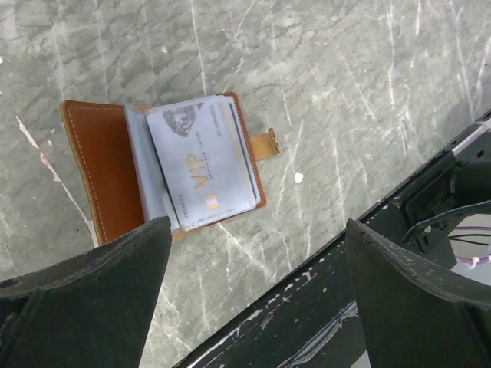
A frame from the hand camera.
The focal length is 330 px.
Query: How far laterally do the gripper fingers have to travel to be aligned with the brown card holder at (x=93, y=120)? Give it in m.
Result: Left: 0.099 m
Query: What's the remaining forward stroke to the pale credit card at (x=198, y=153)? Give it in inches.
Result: 3.9 in
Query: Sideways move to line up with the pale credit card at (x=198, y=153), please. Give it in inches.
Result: Left: 2.0 in
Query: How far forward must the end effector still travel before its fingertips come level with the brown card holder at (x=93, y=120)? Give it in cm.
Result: 7.1 cm
